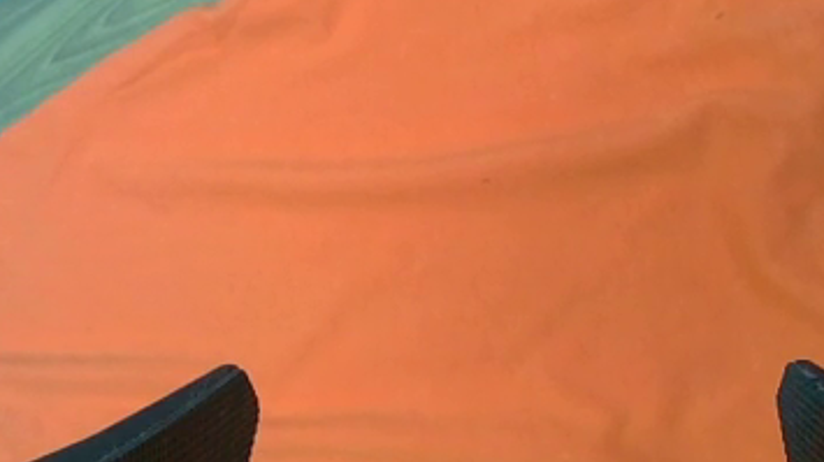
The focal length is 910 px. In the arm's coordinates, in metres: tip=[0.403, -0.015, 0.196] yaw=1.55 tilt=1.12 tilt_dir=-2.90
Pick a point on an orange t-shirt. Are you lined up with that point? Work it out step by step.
Orange t-shirt: pixel (611, 119)
Going straight down, the gripper lands at: (780, 404)
Offset right in the picture ≈ -0.057 m
Offset up in the picture ≈ 0.109 m
Picture right, in the arm's axes = (cos(yaw), sin(yaw)) = (cos(1.55), sin(1.55)) = (0.021, 1.000)
Picture up, in the arm's axes = (-sin(yaw), cos(yaw)) = (-1.000, 0.021)
Move = offset right × picture right + offset up × picture up = -0.057 × (0.021, 1.000) + 0.109 × (-1.000, 0.021) = (-0.110, -0.055) m
Target = tip + move = (0.403, -0.015) + (-0.110, -0.055) = (0.293, -0.070) m
Length of the move = √((-0.110)² + (-0.055)²) = 0.123 m
Lined up (within 0.02 m)? 0.123 ≥ 0.02, so no
